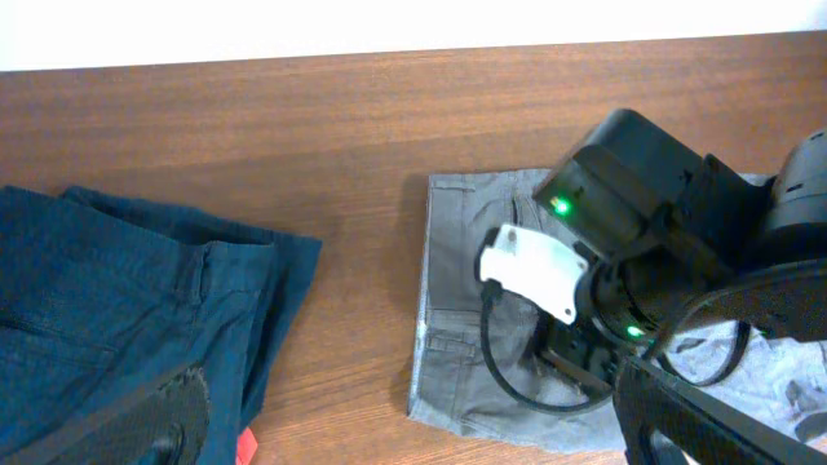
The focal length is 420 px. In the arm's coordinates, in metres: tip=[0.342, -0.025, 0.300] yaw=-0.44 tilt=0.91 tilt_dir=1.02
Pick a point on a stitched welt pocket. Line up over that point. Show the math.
Stitched welt pocket: at (53, 367)
Spot straight below the gripper: (366, 418)
Error right in the image ≈ -0.221 m
Error up in the image ≈ 0.028 m
Image right, in the arm's axes = (cos(yaw), sin(yaw)) = (cos(-0.44), sin(-0.44)) = (0.905, -0.426)
Image up, in the arm's axes = (-sin(yaw), cos(yaw)) = (0.426, 0.905)
Move = error right * image right + error up * image up = -0.221 * (0.905, -0.426) + 0.028 * (0.426, 0.905) = (-0.188, 0.119) m
Target = tip + move = (0.342, -0.025) + (-0.188, 0.119) = (0.154, 0.094) m
Distance to move = sqrt((-0.188)^2 + 0.119^2) = 0.222 m
Lined up already (within 0.02 m)? 0.222 >= 0.02, so no
